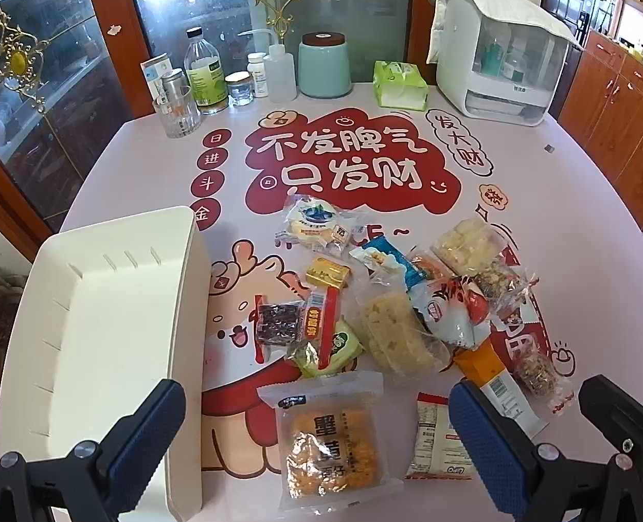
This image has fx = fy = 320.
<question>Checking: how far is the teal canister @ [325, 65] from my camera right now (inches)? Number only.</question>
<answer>21.1</answer>
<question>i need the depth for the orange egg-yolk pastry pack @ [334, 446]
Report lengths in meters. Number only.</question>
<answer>0.212</answer>
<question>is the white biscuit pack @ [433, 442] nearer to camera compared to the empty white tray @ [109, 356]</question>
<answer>yep</answer>
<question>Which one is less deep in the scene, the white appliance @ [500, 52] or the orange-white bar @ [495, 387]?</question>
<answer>orange-white bar</answer>
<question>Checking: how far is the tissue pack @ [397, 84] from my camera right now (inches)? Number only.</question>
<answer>20.9</answer>
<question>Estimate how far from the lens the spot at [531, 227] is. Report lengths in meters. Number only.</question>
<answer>0.395</answer>
